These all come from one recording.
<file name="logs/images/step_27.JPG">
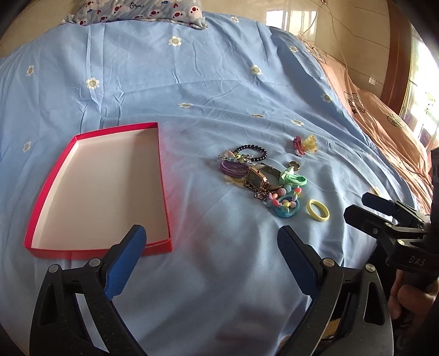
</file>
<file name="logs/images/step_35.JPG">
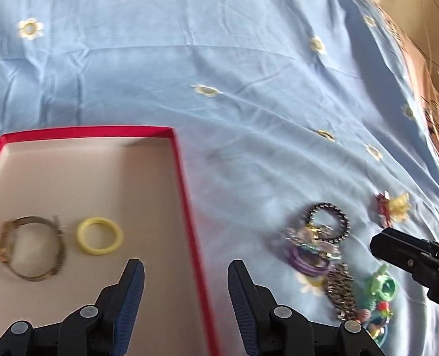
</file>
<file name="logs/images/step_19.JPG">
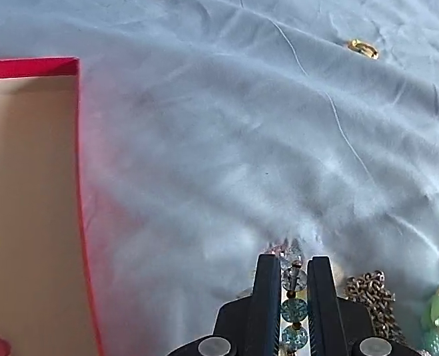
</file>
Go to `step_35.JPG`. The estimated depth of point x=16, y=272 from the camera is 12.9 cm.
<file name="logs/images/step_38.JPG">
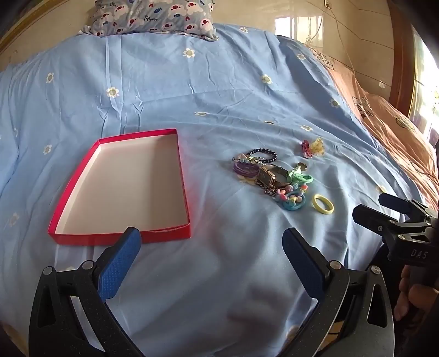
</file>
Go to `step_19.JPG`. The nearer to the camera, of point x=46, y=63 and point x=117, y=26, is point x=46, y=63.
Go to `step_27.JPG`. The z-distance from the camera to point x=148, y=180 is 24.9 cm.
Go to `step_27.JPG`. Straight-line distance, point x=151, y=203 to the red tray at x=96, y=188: 10.7 cm.
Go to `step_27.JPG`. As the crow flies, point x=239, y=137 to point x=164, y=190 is 20.4 cm.
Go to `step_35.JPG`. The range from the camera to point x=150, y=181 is 23.8 cm.
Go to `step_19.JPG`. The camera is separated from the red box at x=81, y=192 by 23.3 cm.
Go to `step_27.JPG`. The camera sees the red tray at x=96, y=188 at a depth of 22.5 cm.
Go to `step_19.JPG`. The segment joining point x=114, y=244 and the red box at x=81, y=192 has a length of 4.0 cm.
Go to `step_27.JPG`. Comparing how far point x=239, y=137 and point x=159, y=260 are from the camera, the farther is point x=239, y=137.
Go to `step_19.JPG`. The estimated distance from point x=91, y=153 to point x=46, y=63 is 7.4 cm.
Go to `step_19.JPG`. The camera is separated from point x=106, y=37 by 29.4 cm.
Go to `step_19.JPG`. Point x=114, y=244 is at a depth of 21.6 cm.
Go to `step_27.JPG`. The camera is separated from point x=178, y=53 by 47.3 cm.
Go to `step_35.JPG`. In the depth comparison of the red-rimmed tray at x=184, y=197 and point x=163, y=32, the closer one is the red-rimmed tray at x=184, y=197.
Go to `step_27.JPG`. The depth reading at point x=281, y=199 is 22.2 cm.
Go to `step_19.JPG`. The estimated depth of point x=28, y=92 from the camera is 26.6 cm.
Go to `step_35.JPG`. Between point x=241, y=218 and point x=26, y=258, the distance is 20.1 cm.
